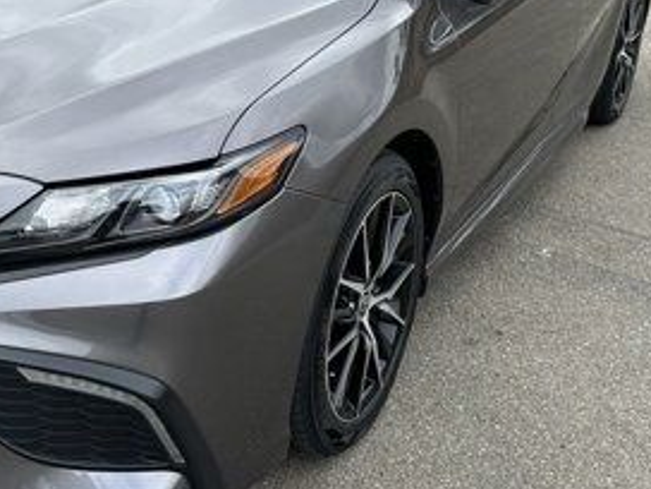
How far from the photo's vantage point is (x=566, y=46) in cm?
418

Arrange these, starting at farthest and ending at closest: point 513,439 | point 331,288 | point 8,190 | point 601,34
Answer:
point 601,34 > point 513,439 > point 331,288 > point 8,190

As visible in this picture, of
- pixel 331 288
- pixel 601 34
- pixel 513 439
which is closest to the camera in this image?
pixel 331 288

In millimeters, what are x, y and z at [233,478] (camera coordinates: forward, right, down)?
(2261, -178, 442)

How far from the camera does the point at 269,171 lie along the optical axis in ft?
7.28

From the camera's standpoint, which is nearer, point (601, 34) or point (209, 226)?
point (209, 226)

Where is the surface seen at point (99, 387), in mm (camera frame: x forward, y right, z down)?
(2031, -393, 248)

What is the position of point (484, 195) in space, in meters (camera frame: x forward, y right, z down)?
(3.57, 0.46, -0.15)

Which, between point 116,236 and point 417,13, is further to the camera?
point 417,13

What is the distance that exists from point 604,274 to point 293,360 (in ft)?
6.52

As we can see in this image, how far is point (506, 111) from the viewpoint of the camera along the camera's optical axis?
3.57m

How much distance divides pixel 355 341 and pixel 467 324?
944 millimetres

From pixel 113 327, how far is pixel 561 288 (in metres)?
2.24

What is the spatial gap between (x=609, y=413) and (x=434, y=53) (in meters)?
1.07

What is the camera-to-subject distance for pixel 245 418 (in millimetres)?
2272

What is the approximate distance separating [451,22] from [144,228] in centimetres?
127

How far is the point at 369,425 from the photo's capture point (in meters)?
2.97

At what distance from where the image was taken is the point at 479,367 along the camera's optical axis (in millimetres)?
3402

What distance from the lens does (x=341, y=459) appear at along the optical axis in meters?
2.87

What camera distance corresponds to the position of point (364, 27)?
2.66 m

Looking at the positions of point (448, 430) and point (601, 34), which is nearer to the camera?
point (448, 430)

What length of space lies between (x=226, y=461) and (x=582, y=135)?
3.69 metres

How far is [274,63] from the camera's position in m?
2.40
